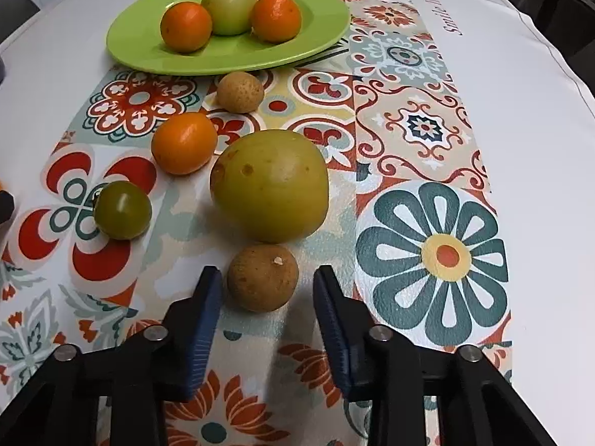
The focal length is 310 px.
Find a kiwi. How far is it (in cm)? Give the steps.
Pixel: (263, 274)
Edges: (226, 278), (298, 278)
Span in the image = 298 - 226 = 72 px
True span ≈ 2.7 cm
Distance from the camera = focal length × true span / span in the image = 310 × 2.7 / 72 = 11.6 cm
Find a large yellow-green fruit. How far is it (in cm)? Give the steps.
Pixel: (269, 178)
Edges: (210, 186), (328, 186)
Span in the image = 328 - 210 = 118 px
True span ≈ 4.5 cm
Distance from the camera = focal length × true span / span in the image = 310 × 4.5 / 118 = 11.8 cm
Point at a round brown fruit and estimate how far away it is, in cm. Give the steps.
Pixel: (241, 92)
Edges: (216, 92), (263, 92)
Span in the image = 263 - 216 = 47 px
True span ≈ 2.8 cm
Distance from the camera = focal length × true span / span in the image = 310 × 2.8 / 47 = 18.5 cm
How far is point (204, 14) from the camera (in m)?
0.201
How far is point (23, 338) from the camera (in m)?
0.111
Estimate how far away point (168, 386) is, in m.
0.063
